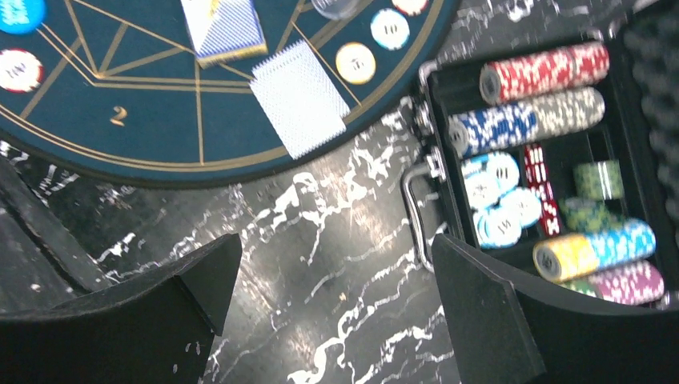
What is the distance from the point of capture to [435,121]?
1.095ft

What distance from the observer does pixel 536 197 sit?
0.351 meters

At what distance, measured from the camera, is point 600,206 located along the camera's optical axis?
1.140ft

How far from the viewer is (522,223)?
356 mm

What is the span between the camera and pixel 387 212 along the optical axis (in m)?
0.361

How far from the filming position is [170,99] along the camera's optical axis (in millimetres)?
336

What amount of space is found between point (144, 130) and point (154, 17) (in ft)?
0.370

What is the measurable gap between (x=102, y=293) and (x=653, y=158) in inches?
18.20

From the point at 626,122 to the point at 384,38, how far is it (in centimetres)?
26.0

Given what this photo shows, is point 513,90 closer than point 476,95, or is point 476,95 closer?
point 513,90

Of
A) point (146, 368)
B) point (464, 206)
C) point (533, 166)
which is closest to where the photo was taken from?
point (146, 368)

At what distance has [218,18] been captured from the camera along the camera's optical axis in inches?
12.69

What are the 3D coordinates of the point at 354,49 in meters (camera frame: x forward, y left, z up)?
(0.356, -0.015, 0.151)

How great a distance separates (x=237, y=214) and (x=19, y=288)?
21.1 centimetres

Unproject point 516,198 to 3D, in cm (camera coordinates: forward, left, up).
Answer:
(35.5, -18.1, -0.3)

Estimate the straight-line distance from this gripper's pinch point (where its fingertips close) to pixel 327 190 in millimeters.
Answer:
207

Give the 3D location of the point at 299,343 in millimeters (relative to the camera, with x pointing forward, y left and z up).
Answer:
(347, 41, -149)

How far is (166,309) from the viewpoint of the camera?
0.086 meters

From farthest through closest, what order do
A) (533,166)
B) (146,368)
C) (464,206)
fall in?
1. (533,166)
2. (464,206)
3. (146,368)

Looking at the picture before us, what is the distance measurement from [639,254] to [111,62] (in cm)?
55.0

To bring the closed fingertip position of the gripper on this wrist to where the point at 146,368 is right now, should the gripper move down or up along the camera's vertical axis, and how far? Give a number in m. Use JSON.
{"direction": "down", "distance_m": 0.020}

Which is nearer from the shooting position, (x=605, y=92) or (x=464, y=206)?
(x=464, y=206)

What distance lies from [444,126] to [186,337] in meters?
0.292

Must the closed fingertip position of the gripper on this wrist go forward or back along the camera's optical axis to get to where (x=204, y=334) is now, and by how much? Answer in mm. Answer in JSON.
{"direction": "back", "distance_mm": 40}

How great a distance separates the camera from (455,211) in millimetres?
334

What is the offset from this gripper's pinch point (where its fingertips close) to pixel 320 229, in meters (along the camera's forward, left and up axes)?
(0.204, 0.018, -0.015)
